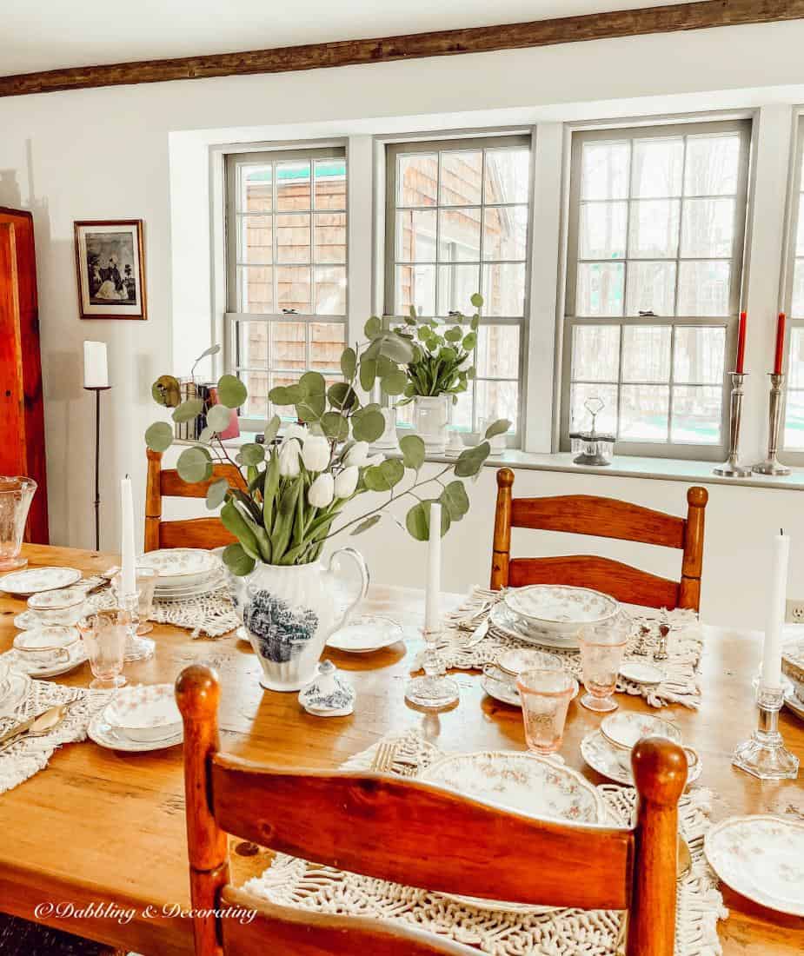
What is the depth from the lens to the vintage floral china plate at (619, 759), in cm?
107.9
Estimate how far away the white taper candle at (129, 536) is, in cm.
147.5
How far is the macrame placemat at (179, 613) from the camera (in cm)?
162.9
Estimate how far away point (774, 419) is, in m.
2.85
